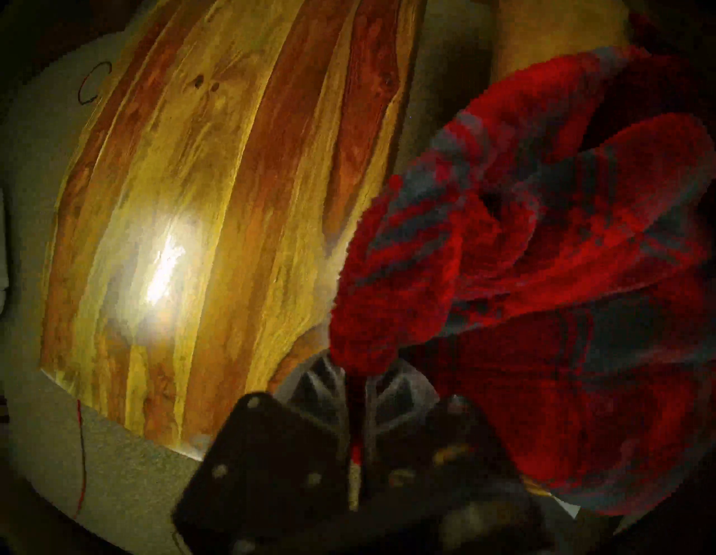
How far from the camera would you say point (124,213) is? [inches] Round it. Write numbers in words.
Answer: Fifteen inches
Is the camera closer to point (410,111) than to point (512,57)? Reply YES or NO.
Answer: NO
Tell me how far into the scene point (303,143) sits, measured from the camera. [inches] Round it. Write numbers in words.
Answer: Fifteen inches
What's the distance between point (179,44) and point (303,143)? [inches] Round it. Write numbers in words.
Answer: Fifteen inches
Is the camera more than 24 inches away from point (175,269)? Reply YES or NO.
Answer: NO
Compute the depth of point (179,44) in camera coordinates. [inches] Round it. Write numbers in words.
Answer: Sixteen inches
